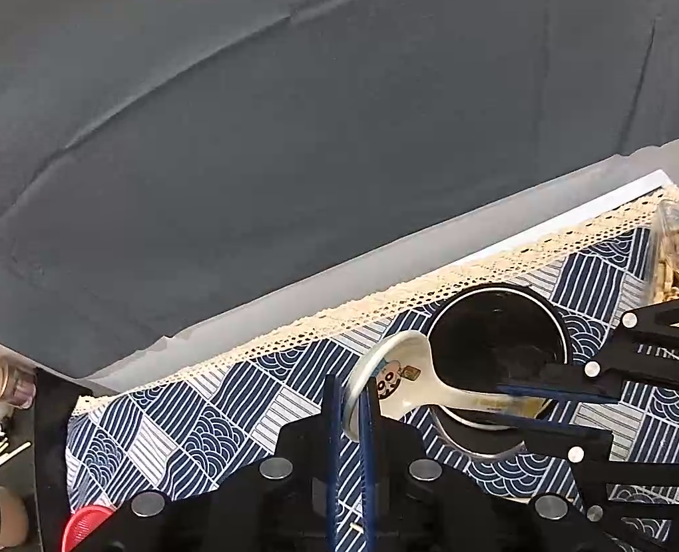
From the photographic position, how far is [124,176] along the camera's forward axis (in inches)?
12.39

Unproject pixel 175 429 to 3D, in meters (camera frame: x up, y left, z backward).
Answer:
(-0.197, 0.213, -0.474)

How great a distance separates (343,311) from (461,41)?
0.319 metres

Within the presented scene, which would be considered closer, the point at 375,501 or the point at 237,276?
the point at 375,501

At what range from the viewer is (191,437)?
0.462m

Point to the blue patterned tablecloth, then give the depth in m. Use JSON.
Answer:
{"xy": [215, 421], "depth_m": 0.463}

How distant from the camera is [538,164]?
43.2 centimetres

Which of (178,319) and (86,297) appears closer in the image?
(86,297)

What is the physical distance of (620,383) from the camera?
142mm

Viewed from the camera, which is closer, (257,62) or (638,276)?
(257,62)

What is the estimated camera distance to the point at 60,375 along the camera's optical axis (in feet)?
1.862

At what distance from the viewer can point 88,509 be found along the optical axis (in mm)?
388

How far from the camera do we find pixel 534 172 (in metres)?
0.445

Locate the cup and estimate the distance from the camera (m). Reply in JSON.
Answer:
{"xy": [498, 334], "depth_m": 0.272}

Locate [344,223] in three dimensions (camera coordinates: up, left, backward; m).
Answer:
(0.058, -0.005, -0.447)

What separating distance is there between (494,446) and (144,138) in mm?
397

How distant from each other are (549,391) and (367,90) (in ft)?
0.861

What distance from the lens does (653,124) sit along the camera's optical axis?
0.400 metres

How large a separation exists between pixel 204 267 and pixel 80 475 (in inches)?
15.65
